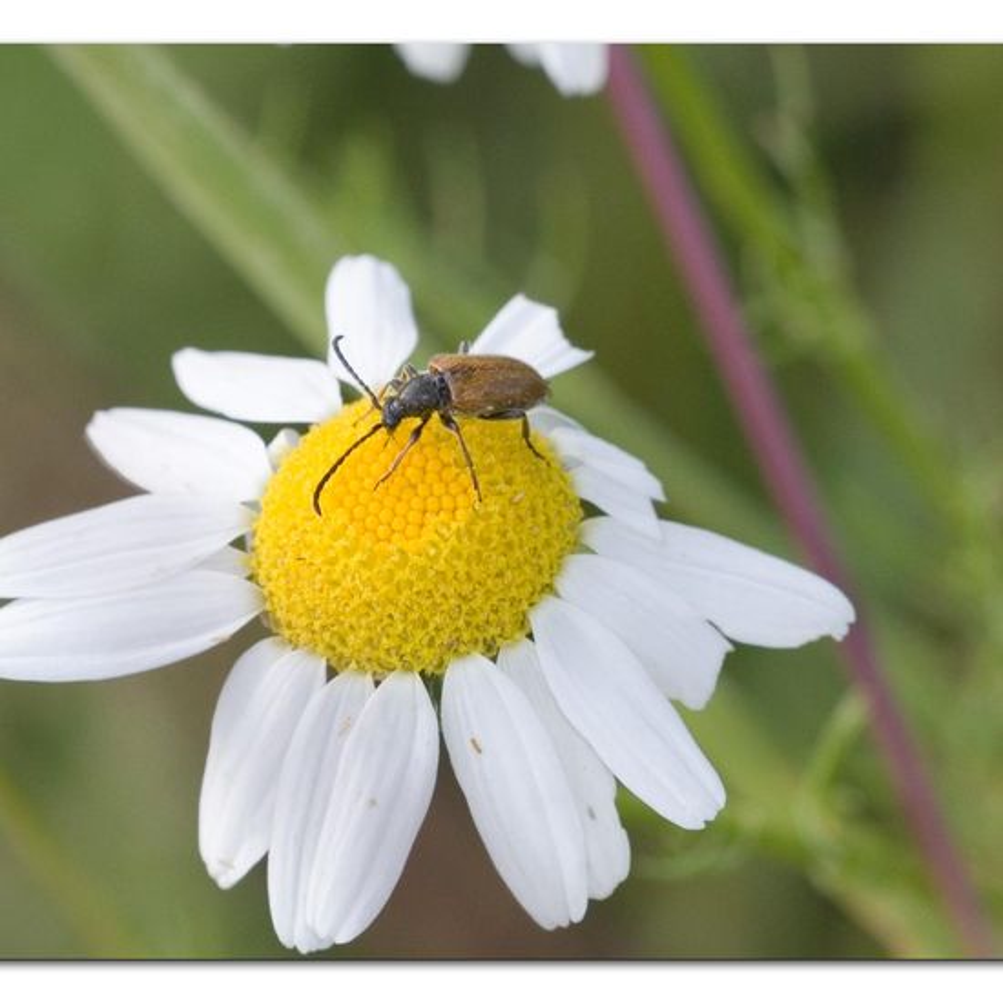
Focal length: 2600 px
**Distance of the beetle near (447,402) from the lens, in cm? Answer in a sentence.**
The distance from the camera to the beetle near (447,402) is 7.9 cm.

